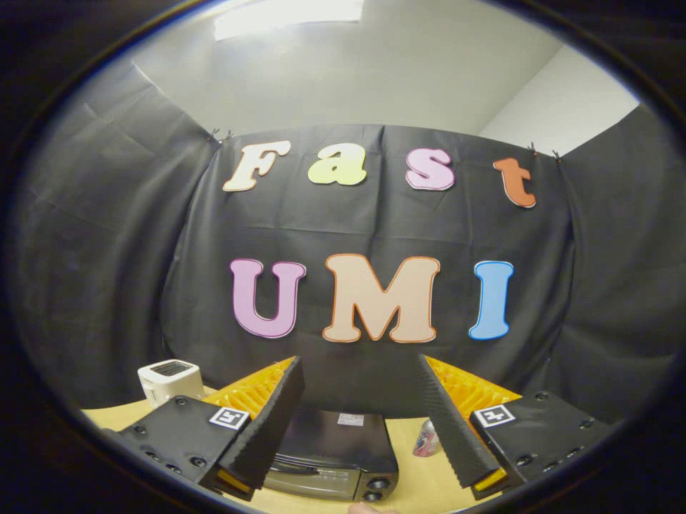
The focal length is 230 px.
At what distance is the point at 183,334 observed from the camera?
76.8 cm

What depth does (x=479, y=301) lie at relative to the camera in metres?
0.644

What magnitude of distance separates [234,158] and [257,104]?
1.344m

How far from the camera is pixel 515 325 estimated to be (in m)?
0.611

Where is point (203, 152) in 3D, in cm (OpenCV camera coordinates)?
(-73.4, -62.0, 93.0)

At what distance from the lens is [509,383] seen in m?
0.578

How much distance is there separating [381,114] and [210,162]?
164.6cm

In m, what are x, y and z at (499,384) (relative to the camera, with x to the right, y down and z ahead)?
(0.555, 0.529, 0.579)

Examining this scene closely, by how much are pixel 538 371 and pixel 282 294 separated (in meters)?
1.065

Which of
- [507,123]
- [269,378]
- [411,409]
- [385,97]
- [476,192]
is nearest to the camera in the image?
[269,378]

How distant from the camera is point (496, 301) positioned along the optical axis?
24.99 inches

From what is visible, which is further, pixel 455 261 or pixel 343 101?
pixel 343 101

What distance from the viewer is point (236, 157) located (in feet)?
3.140

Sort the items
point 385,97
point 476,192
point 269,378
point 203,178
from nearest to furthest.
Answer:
point 269,378
point 476,192
point 203,178
point 385,97

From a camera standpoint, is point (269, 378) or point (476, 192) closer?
point (269, 378)

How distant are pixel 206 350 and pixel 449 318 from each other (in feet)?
2.965

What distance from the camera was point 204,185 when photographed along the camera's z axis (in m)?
0.919

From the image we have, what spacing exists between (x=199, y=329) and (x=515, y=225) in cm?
129.2

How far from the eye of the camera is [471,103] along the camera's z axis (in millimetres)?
1443

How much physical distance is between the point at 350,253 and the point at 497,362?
2.207 ft

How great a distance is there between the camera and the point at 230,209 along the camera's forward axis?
2.862 feet

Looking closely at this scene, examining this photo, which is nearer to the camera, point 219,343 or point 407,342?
point 407,342

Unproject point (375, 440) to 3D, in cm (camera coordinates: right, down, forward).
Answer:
(4.6, 37.5, 28.7)
